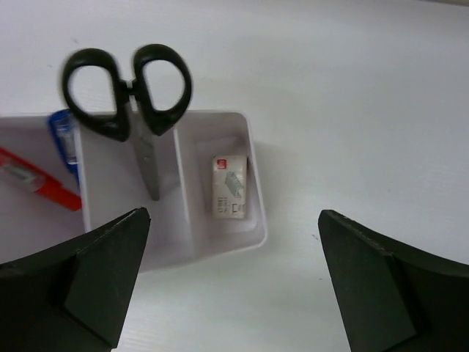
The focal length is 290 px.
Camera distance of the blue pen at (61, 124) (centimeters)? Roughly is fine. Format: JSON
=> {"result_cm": 15}
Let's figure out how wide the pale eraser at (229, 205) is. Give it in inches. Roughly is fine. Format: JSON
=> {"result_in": 1}
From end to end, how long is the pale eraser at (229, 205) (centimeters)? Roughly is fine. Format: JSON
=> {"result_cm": 5}
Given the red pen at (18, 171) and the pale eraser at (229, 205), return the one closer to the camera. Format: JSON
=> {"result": "red pen"}
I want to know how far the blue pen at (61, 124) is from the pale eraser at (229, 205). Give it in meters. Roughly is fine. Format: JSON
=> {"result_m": 0.14}
